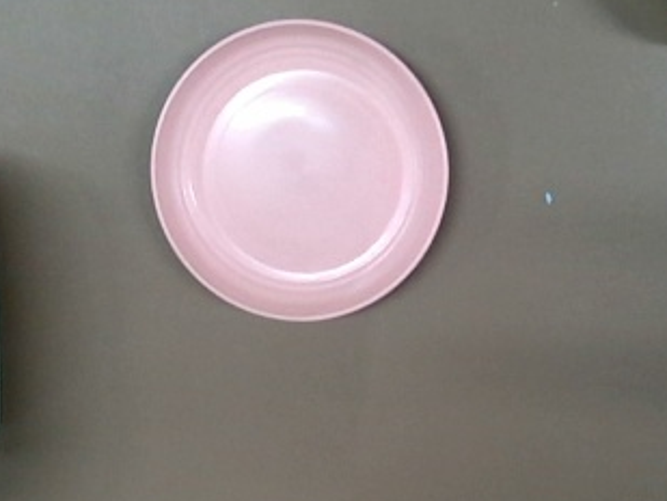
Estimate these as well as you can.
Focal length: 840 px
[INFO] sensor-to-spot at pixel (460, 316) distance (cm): 59.0
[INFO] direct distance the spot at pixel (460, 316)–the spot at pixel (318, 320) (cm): 10.1
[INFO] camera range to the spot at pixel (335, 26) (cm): 54.8
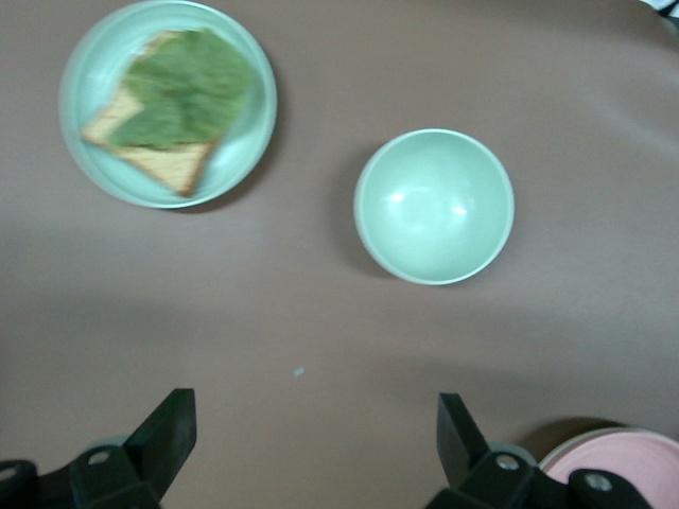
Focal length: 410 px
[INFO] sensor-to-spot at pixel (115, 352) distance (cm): 41.0
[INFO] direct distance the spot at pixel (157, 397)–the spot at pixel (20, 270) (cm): 18.9
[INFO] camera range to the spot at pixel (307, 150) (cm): 41.0
